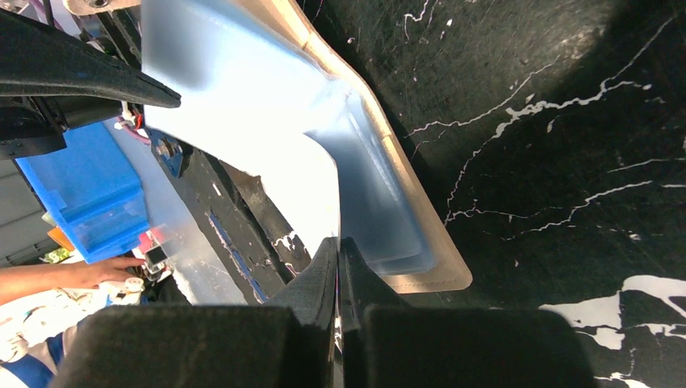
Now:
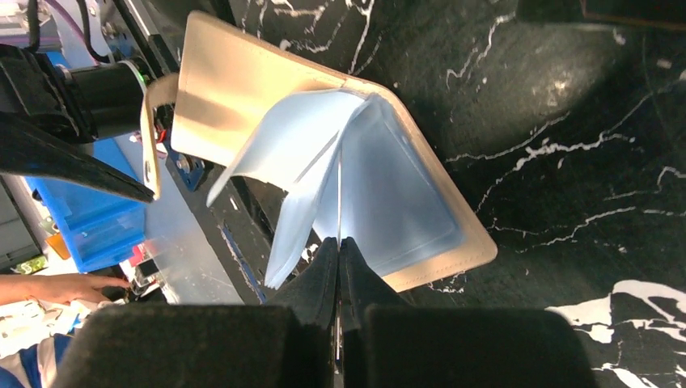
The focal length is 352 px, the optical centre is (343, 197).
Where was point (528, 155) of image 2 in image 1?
[510, 118]
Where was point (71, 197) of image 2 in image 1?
[65, 189]
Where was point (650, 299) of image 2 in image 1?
[671, 299]
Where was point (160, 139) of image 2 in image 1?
[138, 125]
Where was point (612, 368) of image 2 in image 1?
[623, 378]
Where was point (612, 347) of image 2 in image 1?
[623, 355]
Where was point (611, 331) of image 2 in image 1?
[621, 336]
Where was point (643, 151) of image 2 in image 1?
[663, 102]
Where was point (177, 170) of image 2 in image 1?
[160, 156]
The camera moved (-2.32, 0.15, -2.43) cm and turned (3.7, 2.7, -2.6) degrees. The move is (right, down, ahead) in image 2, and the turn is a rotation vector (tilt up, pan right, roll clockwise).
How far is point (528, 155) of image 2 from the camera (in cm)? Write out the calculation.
Match in image 1: (510, 118)
Lens distortion: small
Corrected for the turn = (510, 118) rotated by (-3.7, -2.7, 2.6) degrees = (491, 150)
Shift in x = 491 - 528 = -37 px
Pixels from centre = 491 - 343 = 148 px
Depth = (focal length * move right - pixels from centre * move ahead) / shift = (352 * (-2.32) - 148 * (-2.43)) / (-37) = (-816.64 - (-359.64)) / (-37) = -457 / (-37) = 12.4 cm
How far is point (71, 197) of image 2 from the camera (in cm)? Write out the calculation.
Match in image 1: (65, 189)
Lens distortion: small
Corrected for the turn = (65, 189) rotated by (-3.7, -2.7, 2.6) degrees = (37, 198)
Shift in x = 37 - 71 = -34 px
Pixels from centre = 37 - 343 = -306 px
Depth = (focal length * move right - pixels from centre * move ahead) / shift = (352 * (-2.32) - (-306) * (-2.43)) / (-34) = (-816.64 - 743.58) / (-34) = -1560.22 / (-34) = 45.9 cm
